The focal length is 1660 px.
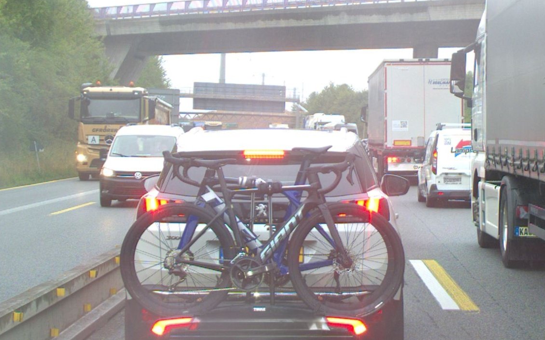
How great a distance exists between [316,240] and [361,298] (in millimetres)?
423

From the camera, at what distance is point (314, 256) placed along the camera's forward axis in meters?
10.1

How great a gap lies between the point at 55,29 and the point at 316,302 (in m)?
72.0

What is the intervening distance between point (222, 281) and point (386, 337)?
3.90 feet

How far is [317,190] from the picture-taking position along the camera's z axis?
375 inches

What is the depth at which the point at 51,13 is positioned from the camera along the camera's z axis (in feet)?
261

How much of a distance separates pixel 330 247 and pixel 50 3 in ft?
235

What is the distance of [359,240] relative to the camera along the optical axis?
33.2 feet

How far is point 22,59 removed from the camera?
70074 mm

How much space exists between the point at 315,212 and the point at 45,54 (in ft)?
213

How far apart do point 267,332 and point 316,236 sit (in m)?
0.61

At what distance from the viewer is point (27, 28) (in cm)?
7007

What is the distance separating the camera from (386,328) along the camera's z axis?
965 cm

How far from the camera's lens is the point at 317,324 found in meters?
9.37

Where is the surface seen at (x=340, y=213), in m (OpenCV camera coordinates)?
(0.39, 0.25, 9.63)

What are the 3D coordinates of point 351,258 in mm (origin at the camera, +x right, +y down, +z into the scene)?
(454, 509, 9532)

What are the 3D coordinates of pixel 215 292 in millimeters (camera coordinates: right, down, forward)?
(-340, 726, 9922)

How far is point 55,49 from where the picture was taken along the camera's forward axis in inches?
2914
